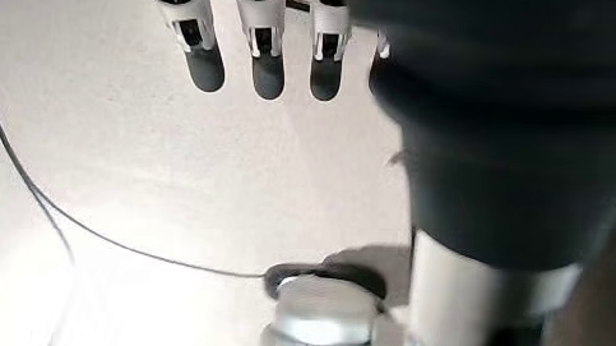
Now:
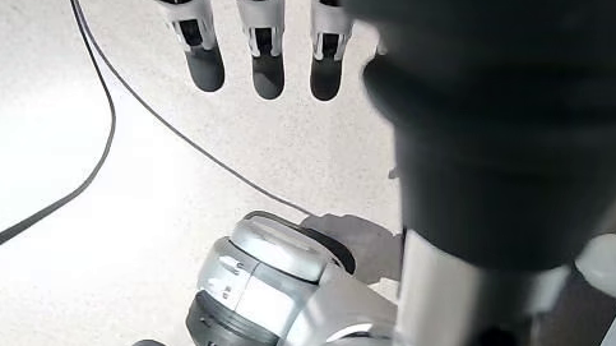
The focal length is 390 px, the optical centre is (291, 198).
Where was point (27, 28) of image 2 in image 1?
out of view
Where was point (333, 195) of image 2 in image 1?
[336, 226]
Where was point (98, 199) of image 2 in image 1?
[123, 323]
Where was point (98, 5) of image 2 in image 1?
[56, 145]
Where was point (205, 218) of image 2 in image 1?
[230, 297]
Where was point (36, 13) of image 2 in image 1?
[0, 175]
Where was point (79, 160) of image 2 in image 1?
[91, 293]
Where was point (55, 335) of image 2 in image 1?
out of view
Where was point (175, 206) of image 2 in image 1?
[197, 297]
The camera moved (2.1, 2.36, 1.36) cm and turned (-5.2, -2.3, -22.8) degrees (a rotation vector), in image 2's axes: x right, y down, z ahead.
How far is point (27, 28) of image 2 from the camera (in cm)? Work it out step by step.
Same point in image 1: out of view, so can't triangulate
Depth by eye ≈ 59.9 cm
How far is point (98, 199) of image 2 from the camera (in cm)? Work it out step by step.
Same point in image 1: (123, 323)
Lens distortion: small
Without the rotation = (123, 323) rotated by (5.2, 2.3, 22.8) degrees = (116, 215)
Disparity in x = 116 − 98 = 18 px
Pixels from centre = 116 − 291 = -175 px
Depth = (focal length × move right − pixels from centre × move ahead) / disparity = (390 × 2.1 − (-175) × 1.36) / 18 = (819 − (-238)) / 18 = 1057 / 18 = 58.7 cm
